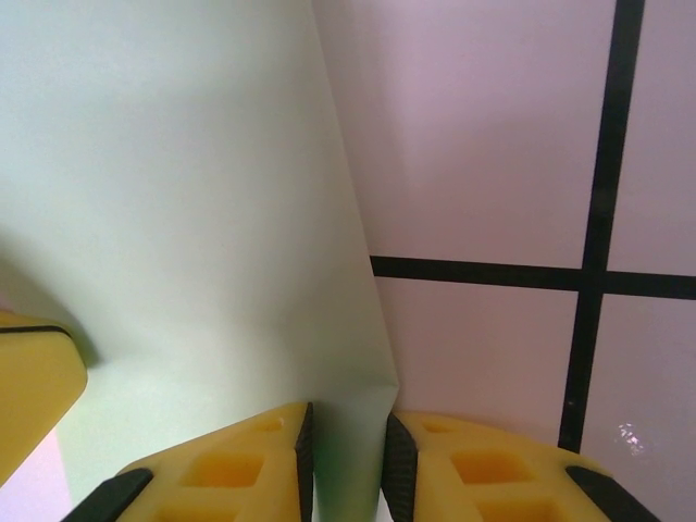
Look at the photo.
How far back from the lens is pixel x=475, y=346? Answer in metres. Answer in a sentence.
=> The depth at pixel x=475, y=346 is 0.075 m.
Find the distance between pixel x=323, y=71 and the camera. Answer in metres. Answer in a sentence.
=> The distance from the camera to pixel x=323, y=71 comes out to 0.069 m.
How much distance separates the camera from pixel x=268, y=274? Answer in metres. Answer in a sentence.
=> The estimated depth of pixel x=268, y=274 from the camera is 0.080 m.
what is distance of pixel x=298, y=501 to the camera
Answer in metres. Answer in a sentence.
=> Pixel x=298, y=501 sits 0.074 m from the camera.
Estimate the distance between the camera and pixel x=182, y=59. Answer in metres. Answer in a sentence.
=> The camera sees pixel x=182, y=59 at a depth of 0.072 m.
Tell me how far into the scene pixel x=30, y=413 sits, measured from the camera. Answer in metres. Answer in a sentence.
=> The distance from the camera to pixel x=30, y=413 comes out to 0.084 m.
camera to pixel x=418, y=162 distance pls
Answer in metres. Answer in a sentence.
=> From the lens, pixel x=418, y=162 is about 0.070 m away.
